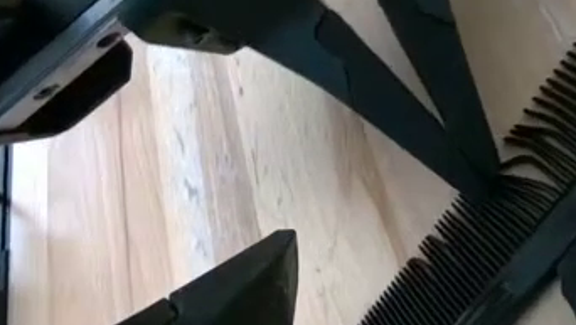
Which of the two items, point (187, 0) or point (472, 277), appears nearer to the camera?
point (187, 0)

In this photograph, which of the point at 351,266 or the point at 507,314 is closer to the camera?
the point at 507,314

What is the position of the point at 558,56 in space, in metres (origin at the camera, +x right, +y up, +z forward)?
(0.068, 0.027, 0.129)

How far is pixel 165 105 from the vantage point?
10.51 inches

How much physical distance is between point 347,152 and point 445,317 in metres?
0.064

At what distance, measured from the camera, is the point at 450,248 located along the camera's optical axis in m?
0.140

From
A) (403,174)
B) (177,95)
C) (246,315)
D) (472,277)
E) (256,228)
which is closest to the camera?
(246,315)

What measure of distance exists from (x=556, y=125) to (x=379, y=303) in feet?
0.225

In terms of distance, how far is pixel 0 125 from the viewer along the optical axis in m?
0.133

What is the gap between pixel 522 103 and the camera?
13.4 cm

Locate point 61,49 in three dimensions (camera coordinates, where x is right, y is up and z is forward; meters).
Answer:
(-0.049, 0.025, 0.129)

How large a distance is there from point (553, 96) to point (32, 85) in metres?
0.120

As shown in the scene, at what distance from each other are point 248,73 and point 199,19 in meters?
0.114

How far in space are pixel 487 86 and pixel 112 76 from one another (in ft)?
0.325

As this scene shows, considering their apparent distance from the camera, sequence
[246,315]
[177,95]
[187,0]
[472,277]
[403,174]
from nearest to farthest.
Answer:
[246,315], [187,0], [472,277], [403,174], [177,95]

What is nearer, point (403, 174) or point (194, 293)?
point (194, 293)

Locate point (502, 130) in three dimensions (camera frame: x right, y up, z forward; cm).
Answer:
(5.6, 0.8, 13.7)

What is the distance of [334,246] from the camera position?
0.569ft

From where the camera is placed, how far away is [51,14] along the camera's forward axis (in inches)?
5.09

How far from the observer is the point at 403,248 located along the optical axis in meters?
0.153

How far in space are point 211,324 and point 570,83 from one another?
0.103 metres

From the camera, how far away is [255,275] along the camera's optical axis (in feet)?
0.280

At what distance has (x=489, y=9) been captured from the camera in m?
0.148
